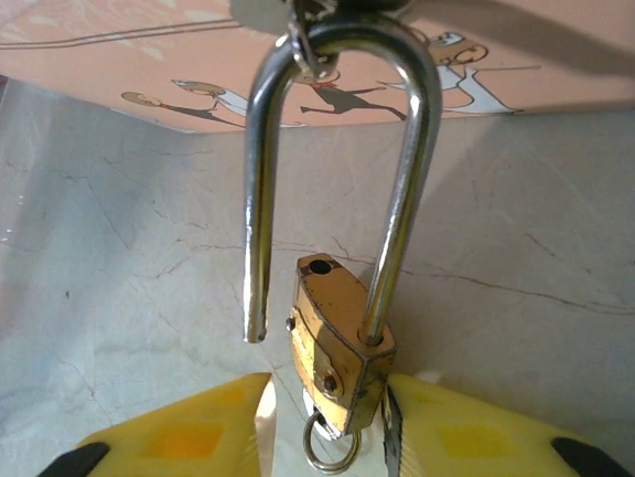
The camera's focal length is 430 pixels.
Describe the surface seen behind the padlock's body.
It is a pale grey, marble-look surface with thin reddish-brown veins.
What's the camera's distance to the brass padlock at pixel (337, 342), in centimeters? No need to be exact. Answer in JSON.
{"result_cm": 8}
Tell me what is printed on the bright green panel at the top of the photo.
The panel is pink, not green; it shows cartoon-like figures.
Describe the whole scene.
An open, worn brass-coloured padlock with a long silver shackle hangs from a metal fitting on a pink surface decorated with cartoon-like figures. A ring is attached at the bottom of the lock's body, between two yellow gripper fingers. Behind it is a pale grey surface with thin reddish veins.
